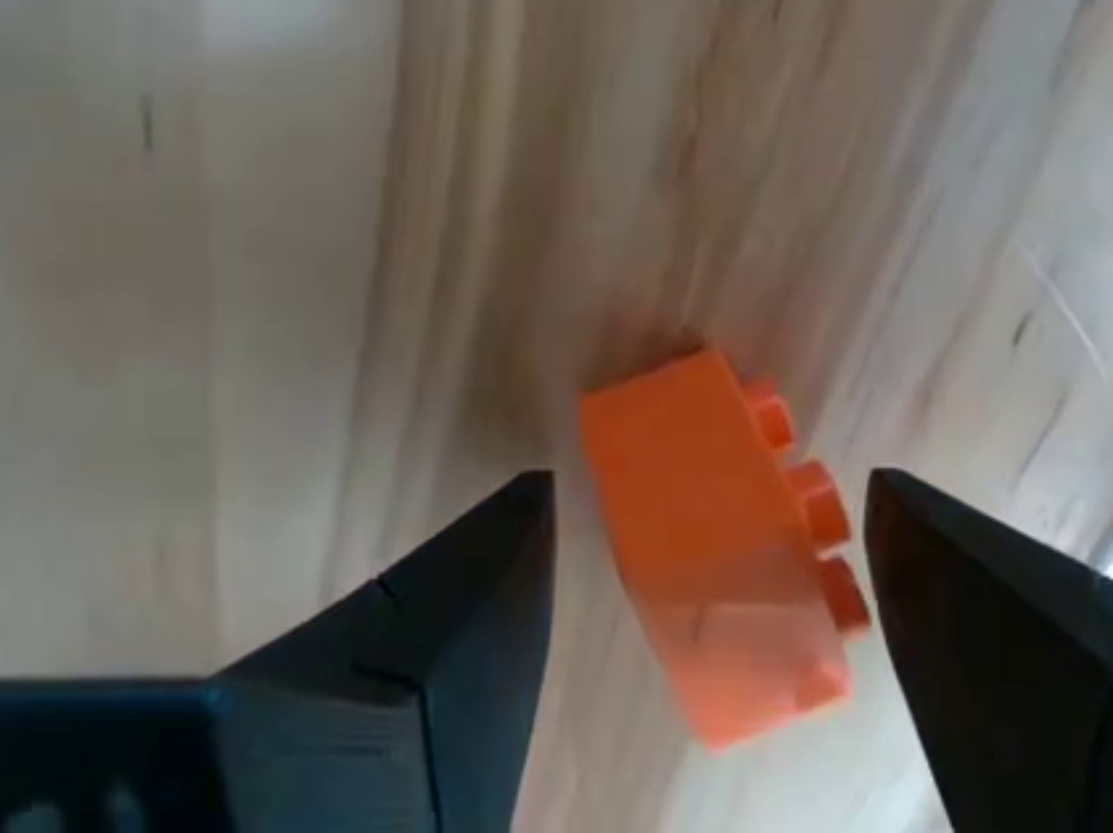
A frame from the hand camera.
Roughly how long would you say the small orange plastic brick is? 4.3 cm
I'd like to know the width of the small orange plastic brick. 2.1 cm
How much distance lies between the wooden table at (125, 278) and the small orange plastic brick at (717, 567), point to point? 6.9 cm
